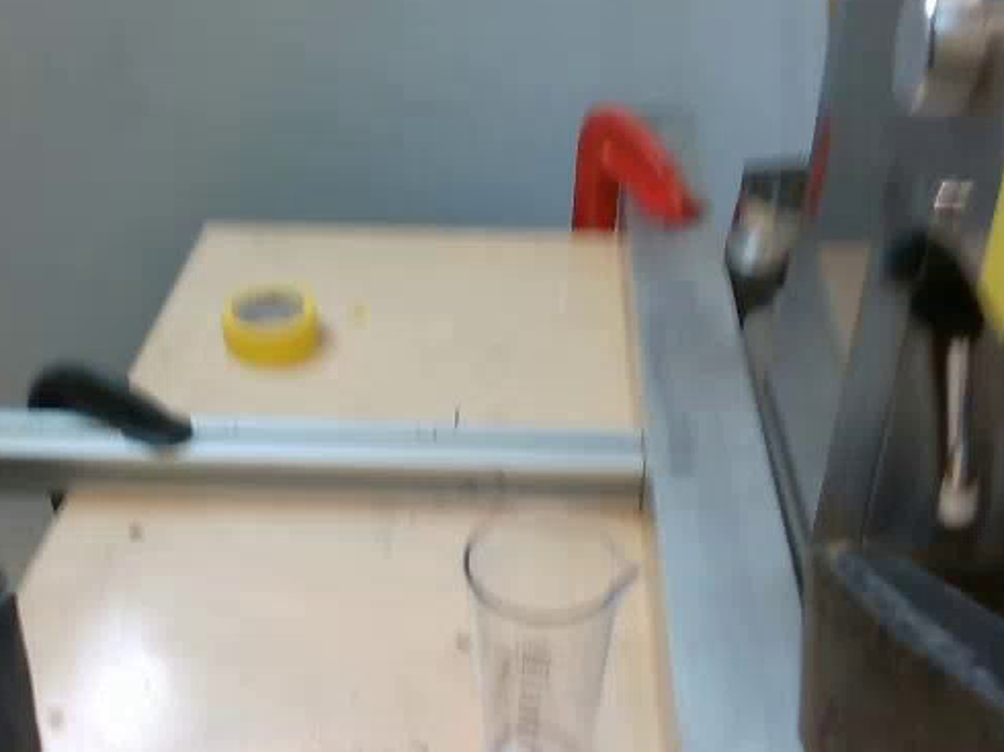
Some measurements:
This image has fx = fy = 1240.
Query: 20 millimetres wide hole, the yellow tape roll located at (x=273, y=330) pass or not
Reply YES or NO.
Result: NO
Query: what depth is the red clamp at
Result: Close to 768 millimetres.
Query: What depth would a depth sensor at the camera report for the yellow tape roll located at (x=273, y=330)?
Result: It's 693 millimetres away.
